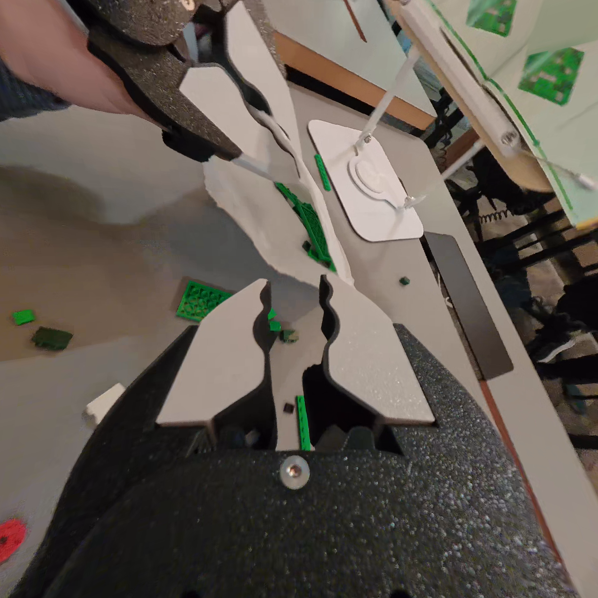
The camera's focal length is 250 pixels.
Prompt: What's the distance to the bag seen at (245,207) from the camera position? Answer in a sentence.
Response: I'd say 20.6 cm.

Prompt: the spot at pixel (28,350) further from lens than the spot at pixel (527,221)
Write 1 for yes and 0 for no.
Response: 0

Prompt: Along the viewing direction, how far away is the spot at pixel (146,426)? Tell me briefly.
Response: Estimated at 6.2 cm.

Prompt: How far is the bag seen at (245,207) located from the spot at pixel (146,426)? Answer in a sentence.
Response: My estimate is 17.9 cm.

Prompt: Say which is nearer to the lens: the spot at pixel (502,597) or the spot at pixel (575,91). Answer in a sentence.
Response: The spot at pixel (502,597) is closer.

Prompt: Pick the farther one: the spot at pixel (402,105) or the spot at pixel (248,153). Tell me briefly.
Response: Probably the spot at pixel (402,105).

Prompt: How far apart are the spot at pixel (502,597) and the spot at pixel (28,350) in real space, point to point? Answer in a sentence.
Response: It comes to 23.6 cm.

